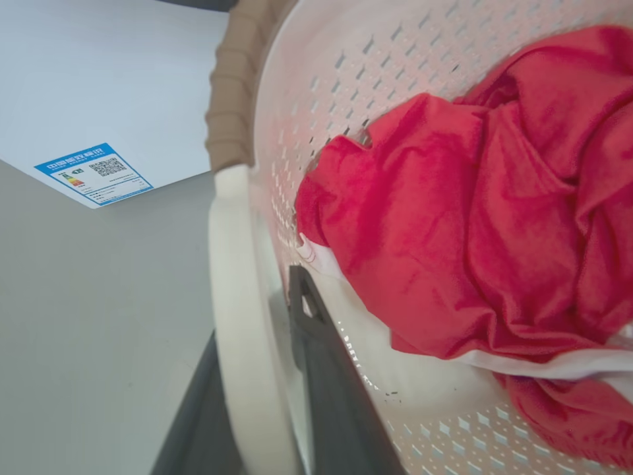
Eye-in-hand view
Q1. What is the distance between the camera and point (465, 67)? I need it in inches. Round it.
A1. 8 inches

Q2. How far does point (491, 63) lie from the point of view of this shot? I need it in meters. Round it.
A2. 0.20 meters

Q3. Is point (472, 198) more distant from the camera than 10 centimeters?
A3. yes

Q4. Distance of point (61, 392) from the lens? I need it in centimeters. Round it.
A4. 31 centimeters

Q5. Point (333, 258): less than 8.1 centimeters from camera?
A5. no

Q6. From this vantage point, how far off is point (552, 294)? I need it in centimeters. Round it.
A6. 19 centimeters

